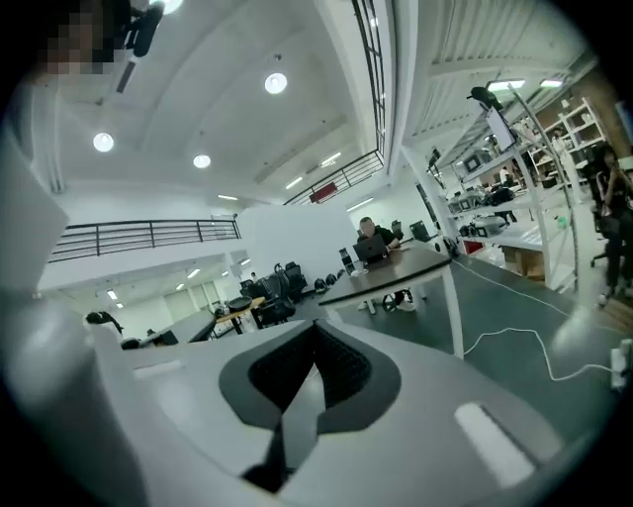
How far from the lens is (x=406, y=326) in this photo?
1.39m

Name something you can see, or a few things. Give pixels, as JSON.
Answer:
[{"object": "seated person", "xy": [374, 236]}]

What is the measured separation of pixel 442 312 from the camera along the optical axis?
126.2cm

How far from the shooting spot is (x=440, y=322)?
1.15m

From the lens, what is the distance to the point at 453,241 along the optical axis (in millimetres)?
1962

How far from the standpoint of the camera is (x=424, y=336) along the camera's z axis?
1.11m

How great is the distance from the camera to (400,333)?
4.372 ft

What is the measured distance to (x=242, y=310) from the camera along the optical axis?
1881 mm
